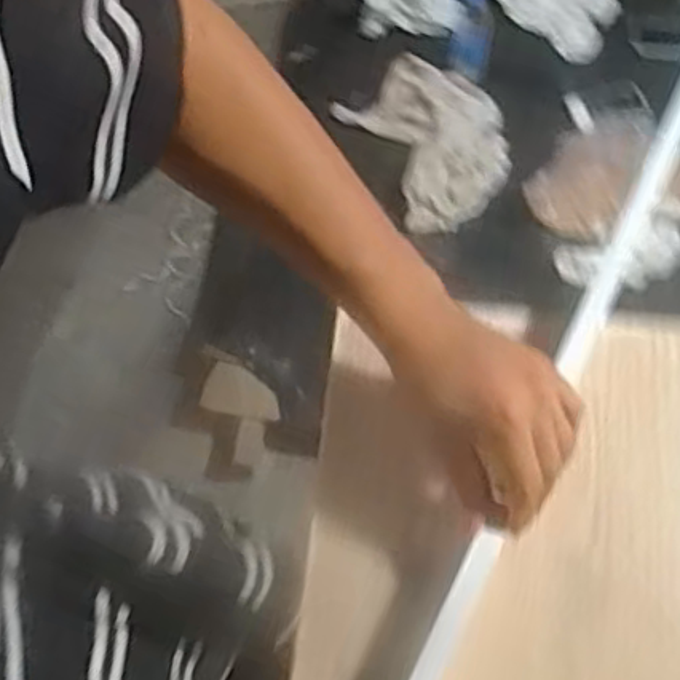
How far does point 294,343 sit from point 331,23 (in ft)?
2.386

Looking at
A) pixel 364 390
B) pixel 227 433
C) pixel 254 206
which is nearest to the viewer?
pixel 254 206

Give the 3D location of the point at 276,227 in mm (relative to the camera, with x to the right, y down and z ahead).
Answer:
(-34, -62, 496)

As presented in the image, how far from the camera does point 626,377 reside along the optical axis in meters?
0.627

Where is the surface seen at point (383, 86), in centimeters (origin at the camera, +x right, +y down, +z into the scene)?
(8.3, -47.7, 167.9)

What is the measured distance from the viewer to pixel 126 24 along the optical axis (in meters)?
0.394

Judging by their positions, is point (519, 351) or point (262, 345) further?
point (262, 345)

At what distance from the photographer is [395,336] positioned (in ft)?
1.663

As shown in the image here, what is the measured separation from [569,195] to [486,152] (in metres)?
0.168

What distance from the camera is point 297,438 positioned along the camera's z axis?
4.886ft

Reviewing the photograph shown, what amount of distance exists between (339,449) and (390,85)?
3.977 feet

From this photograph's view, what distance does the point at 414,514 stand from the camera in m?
0.581

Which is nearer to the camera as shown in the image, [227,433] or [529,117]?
[227,433]

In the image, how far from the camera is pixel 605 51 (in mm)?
1726

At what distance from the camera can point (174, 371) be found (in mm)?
1574

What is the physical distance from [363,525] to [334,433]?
0.061 metres

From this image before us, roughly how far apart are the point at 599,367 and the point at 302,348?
906 mm

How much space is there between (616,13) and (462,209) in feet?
1.808

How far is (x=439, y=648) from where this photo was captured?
521mm

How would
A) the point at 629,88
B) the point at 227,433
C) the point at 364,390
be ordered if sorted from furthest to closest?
the point at 629,88 → the point at 227,433 → the point at 364,390

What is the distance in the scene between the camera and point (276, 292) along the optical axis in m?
1.546

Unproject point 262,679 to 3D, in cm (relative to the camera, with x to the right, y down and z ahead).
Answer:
(-6.5, 29.3, 82.9)
